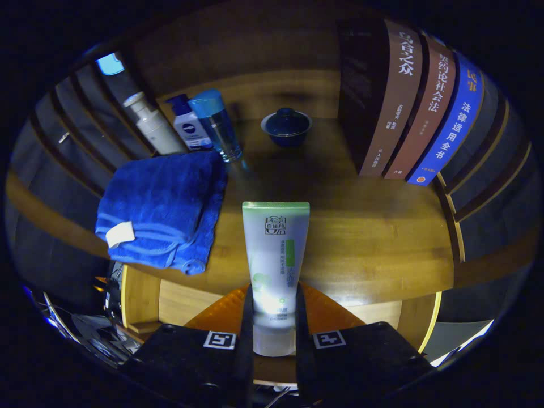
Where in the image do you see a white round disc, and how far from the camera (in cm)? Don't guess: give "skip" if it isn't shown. skip
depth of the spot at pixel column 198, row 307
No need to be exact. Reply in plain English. The spot at pixel column 198, row 307 sits 27 centimeters from the camera.
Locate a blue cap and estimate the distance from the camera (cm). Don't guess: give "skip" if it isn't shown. column 208, row 103, 18 centimeters
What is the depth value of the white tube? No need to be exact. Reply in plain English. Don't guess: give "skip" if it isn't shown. The white tube lies at roughly 10 centimeters from the camera.
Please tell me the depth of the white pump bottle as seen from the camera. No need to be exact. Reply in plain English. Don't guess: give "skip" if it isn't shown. The distance from the camera to the white pump bottle comes out to 22 centimeters.
